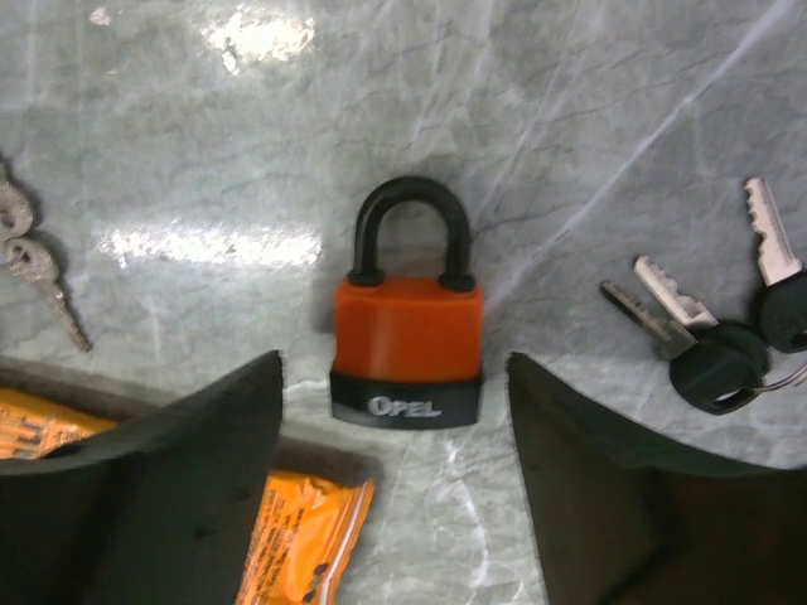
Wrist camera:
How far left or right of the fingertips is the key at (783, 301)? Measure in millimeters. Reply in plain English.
The side offset from the fingertips to the key at (783, 301) works out to 109mm to the right.
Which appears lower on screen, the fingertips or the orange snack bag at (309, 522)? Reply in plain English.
In the image, the orange snack bag at (309, 522) appears lower than the fingertips.
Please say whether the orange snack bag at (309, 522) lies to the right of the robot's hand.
No
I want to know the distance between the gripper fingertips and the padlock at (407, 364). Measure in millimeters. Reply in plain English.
The gap from the gripper tips to the padlock at (407, 364) is around 10mm.
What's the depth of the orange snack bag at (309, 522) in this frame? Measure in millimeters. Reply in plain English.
Seen from the camera, the orange snack bag at (309, 522) lies at a depth of 178mm.
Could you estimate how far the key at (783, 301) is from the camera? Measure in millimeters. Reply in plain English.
The key at (783, 301) lies at roughly 137mm from the camera.
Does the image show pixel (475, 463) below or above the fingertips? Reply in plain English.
In the image, pixel (475, 463) is below the fingertips.
